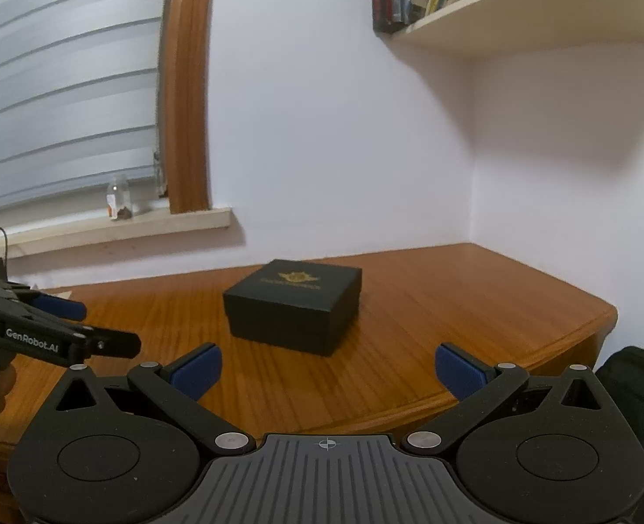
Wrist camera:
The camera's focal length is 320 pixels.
range to the point at column 304, row 382	297 millimetres
range to the point at column 526, row 266	582 millimetres
range to the point at column 153, row 249	555 millimetres
range to the point at column 393, row 68	581 millimetres
